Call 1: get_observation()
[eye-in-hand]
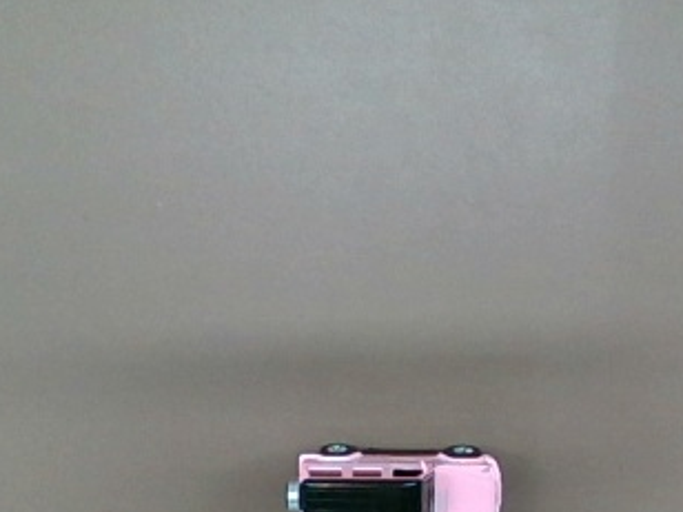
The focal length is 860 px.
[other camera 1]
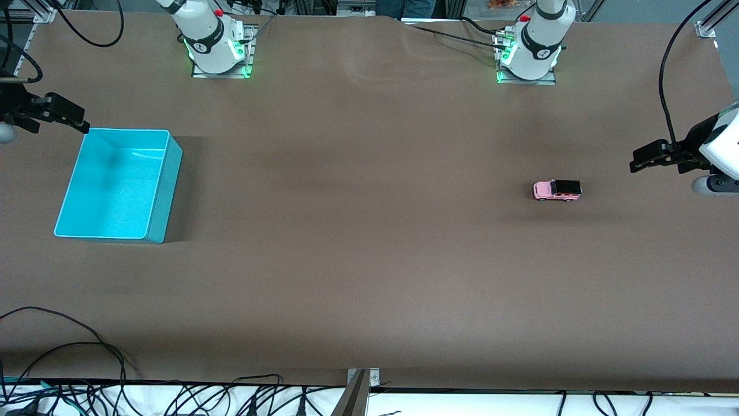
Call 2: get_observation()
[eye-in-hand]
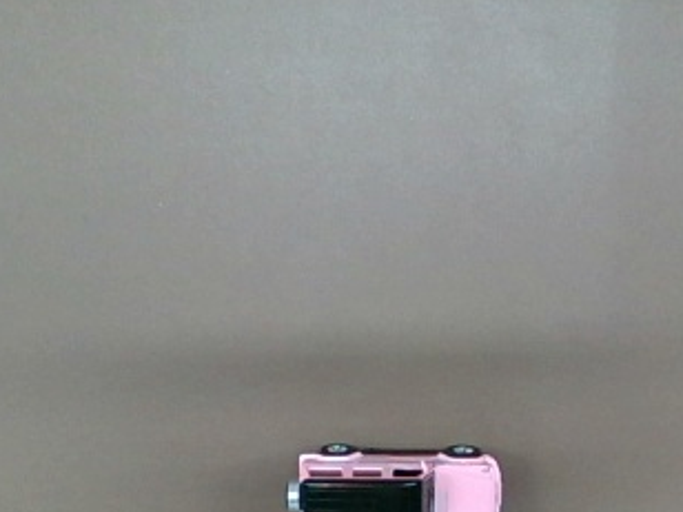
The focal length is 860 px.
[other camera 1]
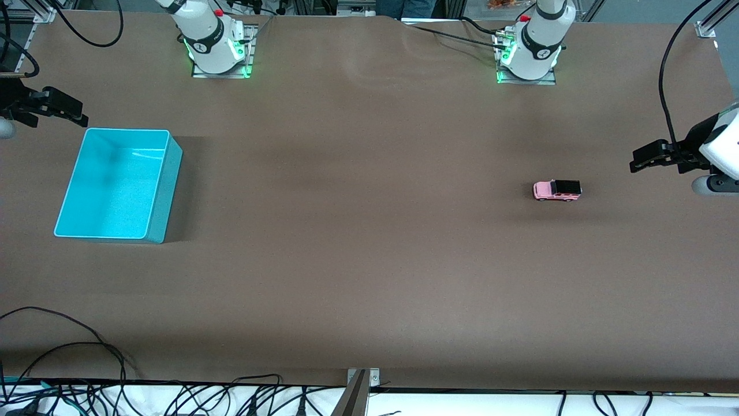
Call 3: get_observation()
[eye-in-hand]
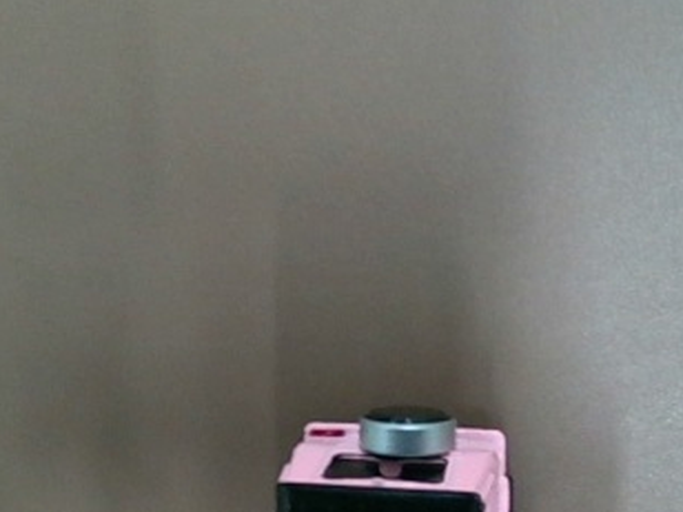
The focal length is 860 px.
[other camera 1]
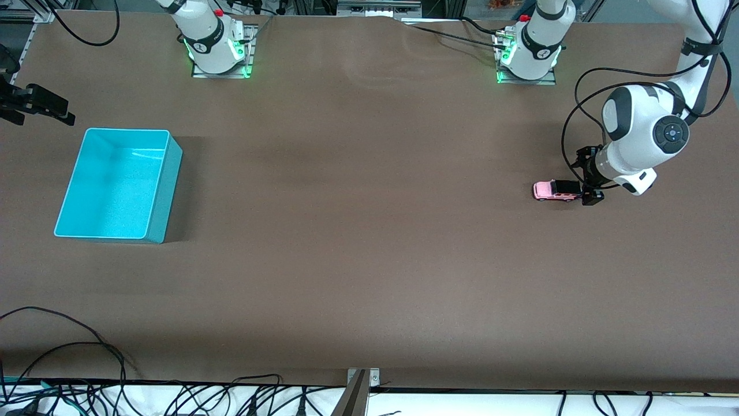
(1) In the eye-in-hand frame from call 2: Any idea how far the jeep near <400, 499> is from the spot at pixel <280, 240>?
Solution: ~16.9 cm
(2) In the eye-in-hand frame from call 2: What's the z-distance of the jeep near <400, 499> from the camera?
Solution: ~49.2 cm
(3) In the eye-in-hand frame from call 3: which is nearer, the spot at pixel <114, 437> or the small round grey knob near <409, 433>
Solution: the small round grey knob near <409, 433>
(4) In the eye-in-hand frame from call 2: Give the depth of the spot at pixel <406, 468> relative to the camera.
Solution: ~50.0 cm
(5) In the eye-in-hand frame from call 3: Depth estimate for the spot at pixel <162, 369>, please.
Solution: ~23.0 cm
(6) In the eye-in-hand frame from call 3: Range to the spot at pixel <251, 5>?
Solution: ~22.5 cm
